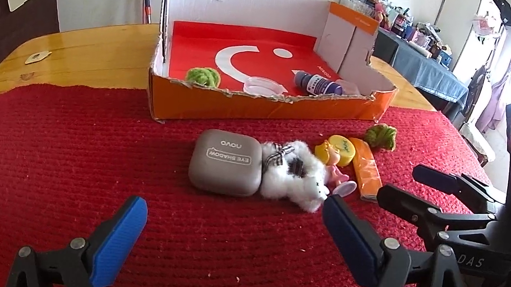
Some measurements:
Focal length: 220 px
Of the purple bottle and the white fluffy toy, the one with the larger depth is the purple bottle.
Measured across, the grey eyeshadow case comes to 5 centimetres.
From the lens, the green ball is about 20 centimetres away.
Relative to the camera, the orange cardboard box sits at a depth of 19 centimetres.
